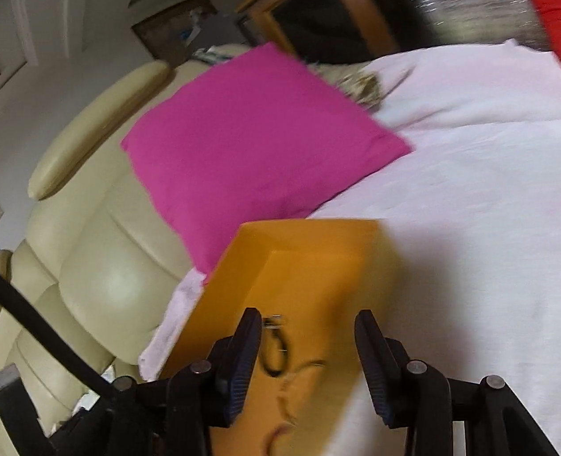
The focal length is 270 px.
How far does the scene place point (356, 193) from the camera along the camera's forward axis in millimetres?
370

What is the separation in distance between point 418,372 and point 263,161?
0.341 meters

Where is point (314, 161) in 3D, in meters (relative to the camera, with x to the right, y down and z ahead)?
(0.047, -0.093, 0.373)

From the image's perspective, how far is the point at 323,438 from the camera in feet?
0.516

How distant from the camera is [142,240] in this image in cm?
46.3

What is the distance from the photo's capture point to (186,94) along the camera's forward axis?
1.412 feet

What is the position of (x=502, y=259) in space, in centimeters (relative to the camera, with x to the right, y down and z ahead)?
(19.1, 2.5, 17.7)

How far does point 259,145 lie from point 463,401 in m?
0.375

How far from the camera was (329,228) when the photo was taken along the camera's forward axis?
0.255 metres

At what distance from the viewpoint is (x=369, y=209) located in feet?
1.076

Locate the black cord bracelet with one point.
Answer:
(274, 352)

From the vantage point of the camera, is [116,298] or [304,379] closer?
[304,379]

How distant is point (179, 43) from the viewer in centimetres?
351.3

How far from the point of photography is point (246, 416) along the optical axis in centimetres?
22.5

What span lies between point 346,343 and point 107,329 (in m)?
0.499

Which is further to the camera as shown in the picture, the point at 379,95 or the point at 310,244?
the point at 379,95

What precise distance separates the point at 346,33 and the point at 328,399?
888mm

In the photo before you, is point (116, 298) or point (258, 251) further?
point (116, 298)
